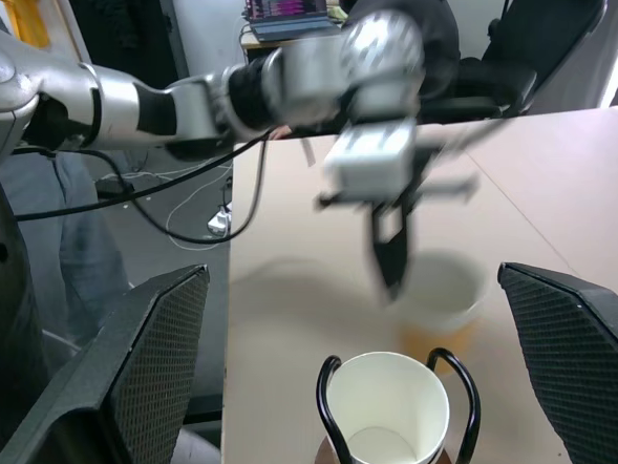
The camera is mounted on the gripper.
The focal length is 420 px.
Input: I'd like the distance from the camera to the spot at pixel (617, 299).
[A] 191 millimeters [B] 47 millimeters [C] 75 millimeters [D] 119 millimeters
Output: C
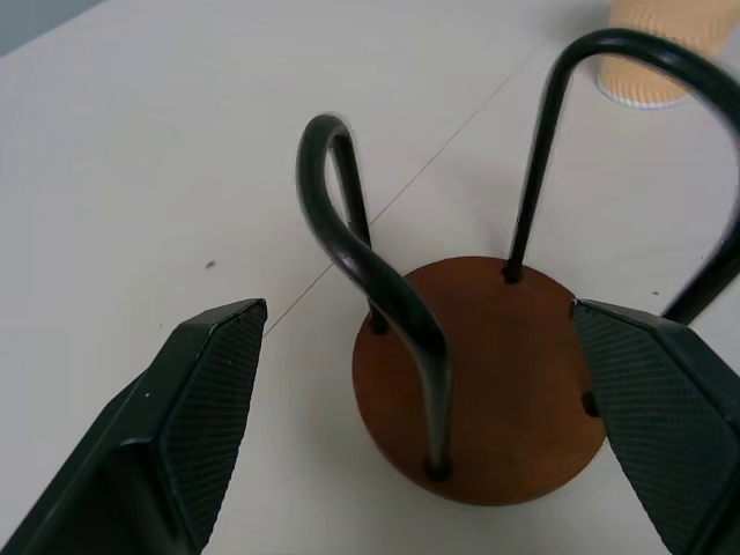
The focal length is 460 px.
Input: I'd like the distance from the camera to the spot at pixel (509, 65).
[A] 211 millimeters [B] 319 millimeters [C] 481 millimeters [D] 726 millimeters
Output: B
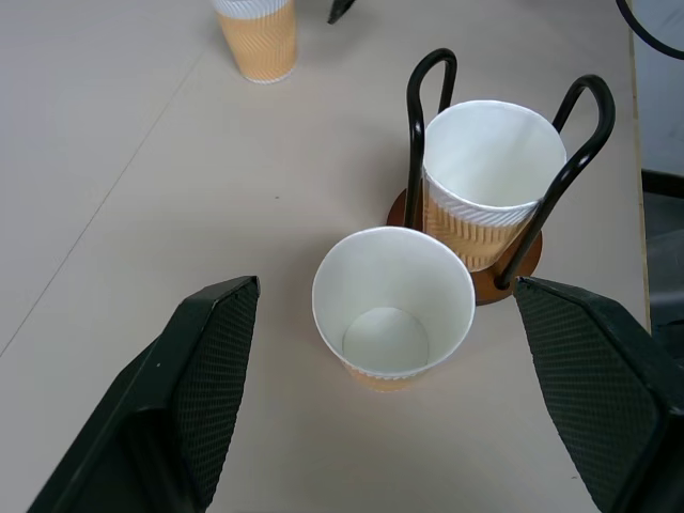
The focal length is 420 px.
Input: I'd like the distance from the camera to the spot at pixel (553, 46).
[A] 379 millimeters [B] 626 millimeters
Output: A
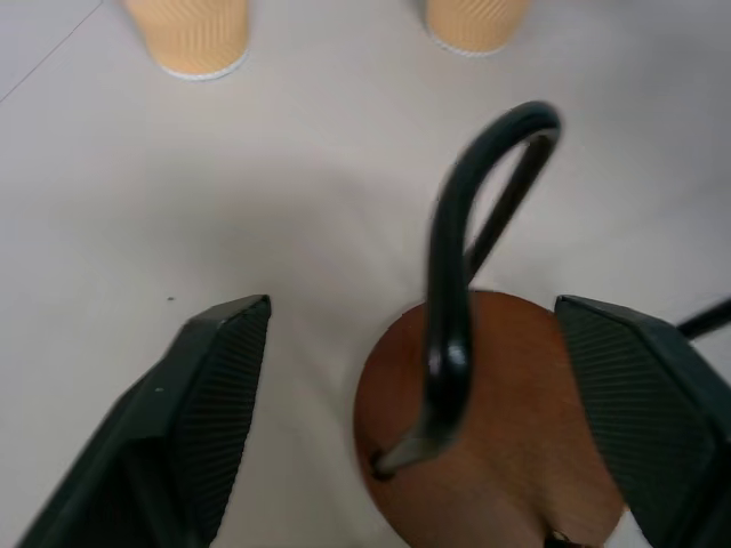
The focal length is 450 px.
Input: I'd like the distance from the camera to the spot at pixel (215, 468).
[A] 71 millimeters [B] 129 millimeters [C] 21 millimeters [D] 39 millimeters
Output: A
